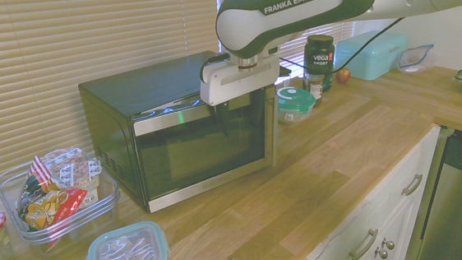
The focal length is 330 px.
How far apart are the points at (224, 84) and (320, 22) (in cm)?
27.7
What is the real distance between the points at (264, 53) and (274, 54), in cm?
4.0
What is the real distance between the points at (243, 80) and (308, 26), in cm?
27.0
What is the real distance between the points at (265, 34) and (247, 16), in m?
0.039
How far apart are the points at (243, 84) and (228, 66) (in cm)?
6.2
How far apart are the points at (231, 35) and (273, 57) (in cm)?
22.4
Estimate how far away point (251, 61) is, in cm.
65.5
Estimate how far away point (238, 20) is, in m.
0.494
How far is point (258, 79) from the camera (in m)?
0.724
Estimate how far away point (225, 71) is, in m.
0.650
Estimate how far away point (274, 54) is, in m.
0.721
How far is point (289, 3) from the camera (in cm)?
44.6
